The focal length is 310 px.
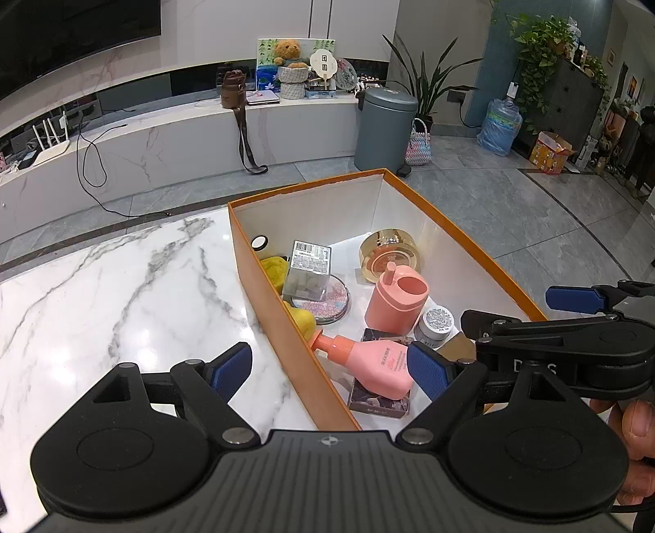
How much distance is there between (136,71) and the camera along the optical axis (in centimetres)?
94.2

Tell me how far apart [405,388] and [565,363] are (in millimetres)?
177

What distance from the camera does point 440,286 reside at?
365mm

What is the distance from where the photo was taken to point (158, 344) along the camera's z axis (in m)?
0.304

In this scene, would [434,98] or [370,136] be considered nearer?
[370,136]

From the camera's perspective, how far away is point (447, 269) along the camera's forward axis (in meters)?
0.346

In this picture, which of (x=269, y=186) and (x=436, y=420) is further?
(x=269, y=186)

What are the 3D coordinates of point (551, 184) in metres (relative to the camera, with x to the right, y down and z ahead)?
(1.612, -0.647, 1.727)

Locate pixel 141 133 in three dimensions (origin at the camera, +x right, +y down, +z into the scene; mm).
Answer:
(-767, -570, 974)

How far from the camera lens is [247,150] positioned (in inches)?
48.73

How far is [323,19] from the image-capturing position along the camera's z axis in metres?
1.103

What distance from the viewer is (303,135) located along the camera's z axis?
1.307 m

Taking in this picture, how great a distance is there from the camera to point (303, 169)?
53.75 inches

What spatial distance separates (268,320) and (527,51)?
2.464m

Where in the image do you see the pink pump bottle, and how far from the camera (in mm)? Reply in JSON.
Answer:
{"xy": [368, 360], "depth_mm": 262}

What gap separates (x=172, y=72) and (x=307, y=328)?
1436 millimetres

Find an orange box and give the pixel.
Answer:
[266, 294]

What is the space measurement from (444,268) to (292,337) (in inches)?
8.47

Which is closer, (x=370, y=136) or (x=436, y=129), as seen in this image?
(x=370, y=136)
